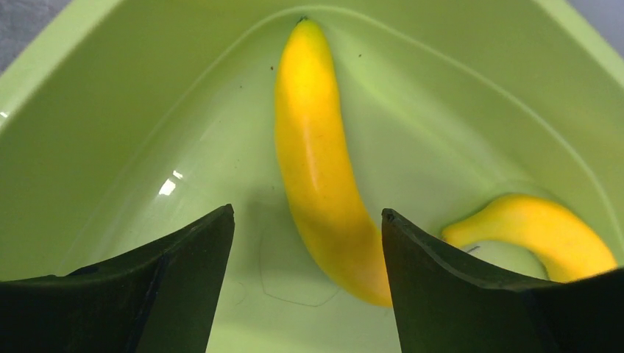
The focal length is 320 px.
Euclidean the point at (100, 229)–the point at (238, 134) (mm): 74
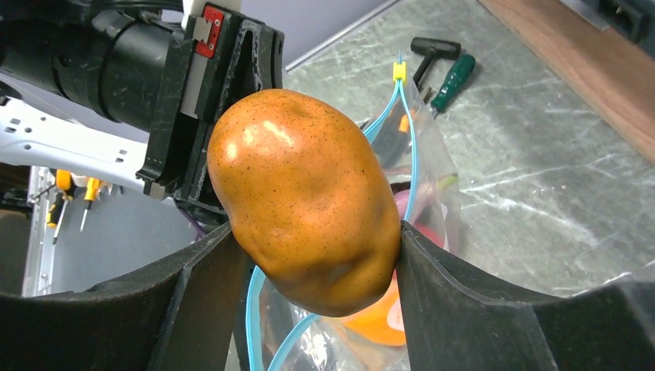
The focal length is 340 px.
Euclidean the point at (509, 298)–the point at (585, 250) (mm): 359
